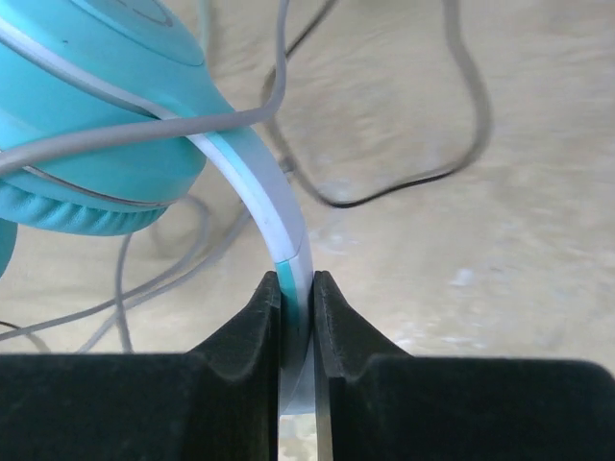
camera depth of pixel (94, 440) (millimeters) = 30
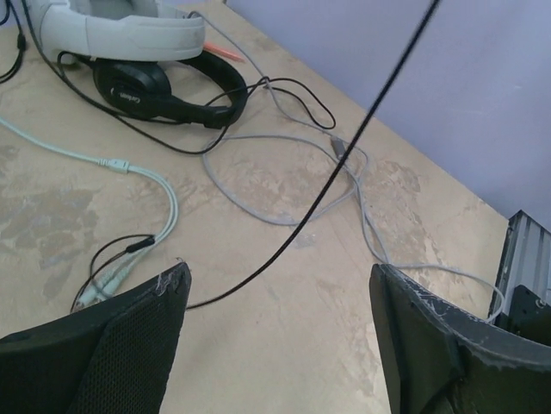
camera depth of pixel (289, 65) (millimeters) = 689
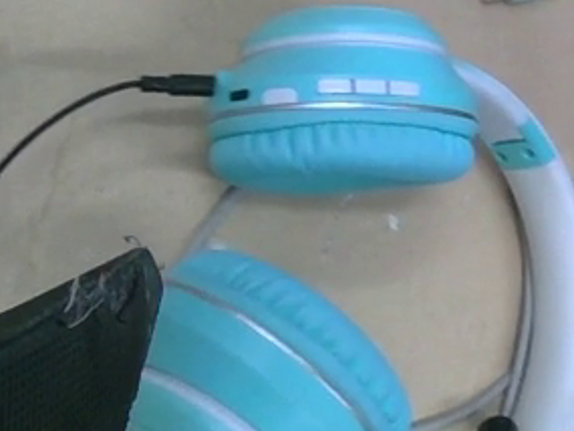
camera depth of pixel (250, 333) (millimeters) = 231
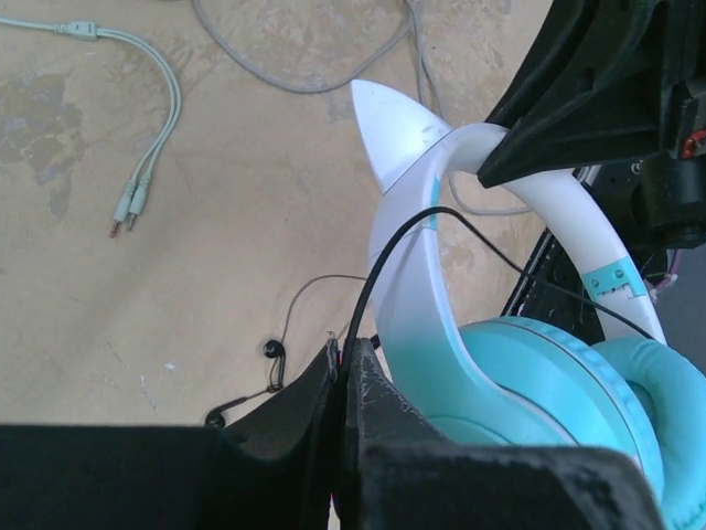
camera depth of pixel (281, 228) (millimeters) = 420
